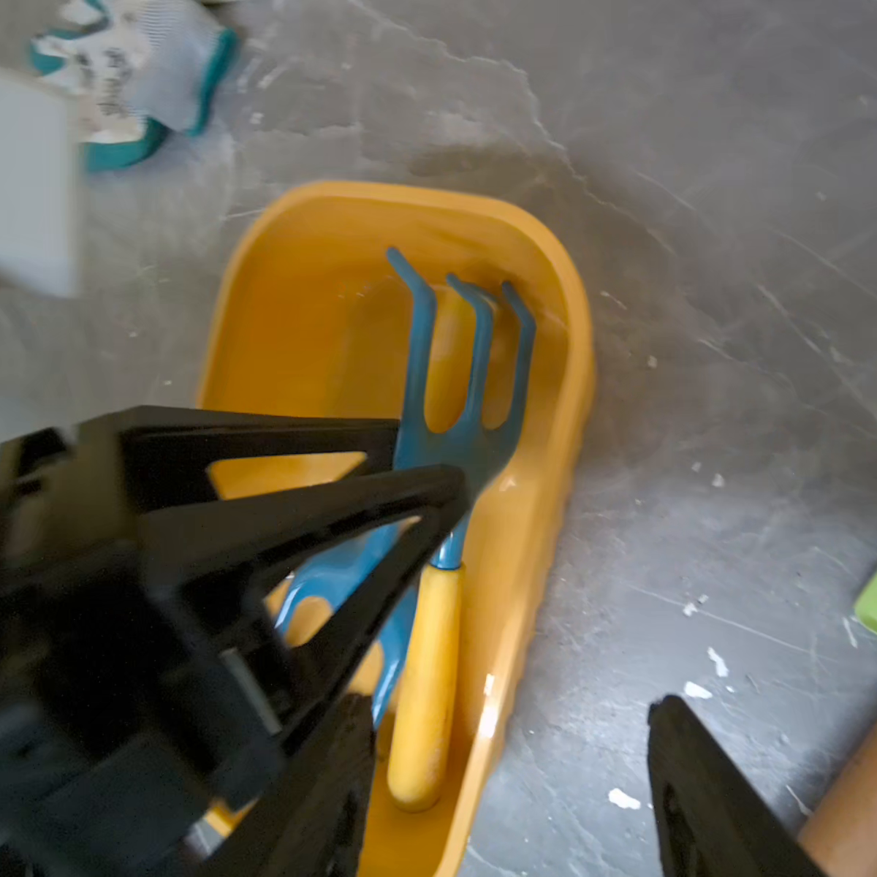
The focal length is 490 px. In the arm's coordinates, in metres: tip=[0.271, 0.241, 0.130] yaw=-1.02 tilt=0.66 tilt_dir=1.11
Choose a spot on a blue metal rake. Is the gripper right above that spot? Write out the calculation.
Blue metal rake: at (473, 395)
Where the gripper would land: (616, 593)
Gap right in the image ≈ -0.046 m
Gap up in the image ≈ 0.075 m
Image right, in the arm's axes = (cos(yaw), sin(yaw)) = (cos(-1.02), sin(-1.02)) = (0.523, -0.852)
Image up, in the arm's axes = (-sin(yaw), cos(yaw)) = (0.852, 0.523)
Move = gap right × image right + gap up × image up = -0.046 × (0.523, -0.852) + 0.075 × (0.852, 0.523) = (0.040, 0.078) m
New position = tip + move = (0.271, 0.241) + (0.040, 0.078) = (0.311, 0.319) m
Length of the move = √(0.040² + 0.078²) = 0.088 m
Lined up (within 0.02 m)? 0.088 ≥ 0.02, so no
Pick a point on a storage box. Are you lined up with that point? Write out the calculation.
Storage box: at (576, 342)
Where the gripper would land: (616, 593)
Gap right in the image ≈ 0.000 m
Gap up in the image ≈ 0.084 m
Image right, in the arm's axes = (cos(yaw), sin(yaw)) = (cos(-1.02), sin(-1.02)) = (0.523, -0.852)
Image up, in the arm's axes = (-sin(yaw), cos(yaw)) = (0.852, 0.523)
Move = gap right × image right + gap up × image up = 0.000 × (0.523, -0.852) + 0.084 × (0.852, 0.523) = (0.072, 0.044) m
New position = tip + move = (0.271, 0.241) + (0.072, 0.044) = (0.343, 0.285) m
Length of the move = √(0.072² + 0.044²) = 0.084 m
Lined up (within 0.02 m)? 0.084 ≥ 0.02, so no
